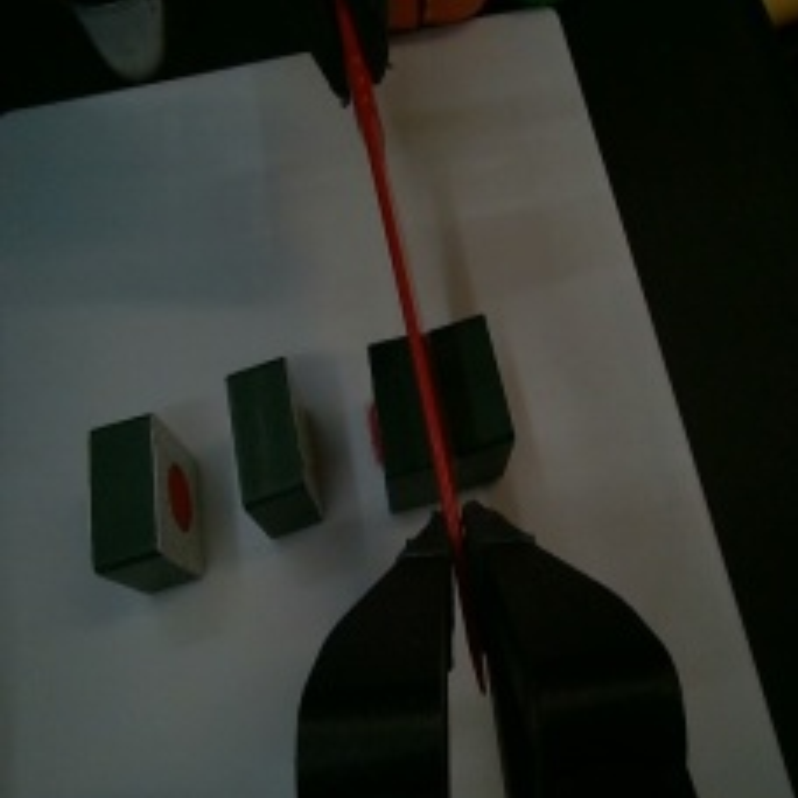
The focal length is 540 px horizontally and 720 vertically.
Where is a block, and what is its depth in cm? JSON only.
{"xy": [145, 484], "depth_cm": 16.5}
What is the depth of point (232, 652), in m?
0.184
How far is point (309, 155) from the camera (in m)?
0.242
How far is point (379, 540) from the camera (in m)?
0.195
